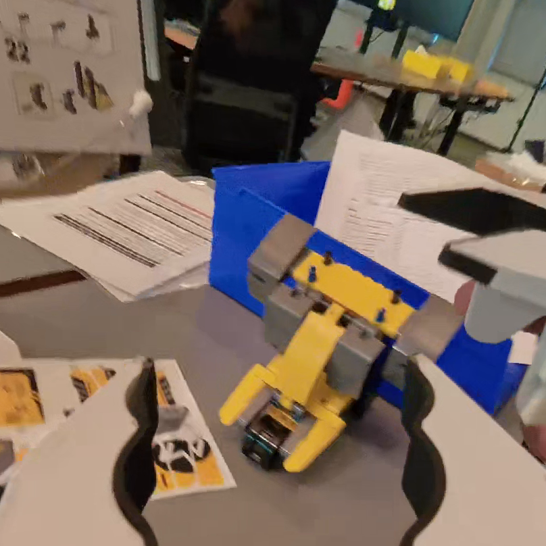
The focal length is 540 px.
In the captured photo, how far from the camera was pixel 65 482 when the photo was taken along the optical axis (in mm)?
86

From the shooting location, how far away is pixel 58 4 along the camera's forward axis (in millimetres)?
297

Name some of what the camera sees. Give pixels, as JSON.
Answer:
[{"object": "blue bin", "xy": [270, 214]}]

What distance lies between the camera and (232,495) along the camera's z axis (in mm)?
304

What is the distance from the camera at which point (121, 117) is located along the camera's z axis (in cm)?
33.4

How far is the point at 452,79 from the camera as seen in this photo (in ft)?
15.015

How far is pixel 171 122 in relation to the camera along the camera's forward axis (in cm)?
36.3

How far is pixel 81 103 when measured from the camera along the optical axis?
12.14 inches
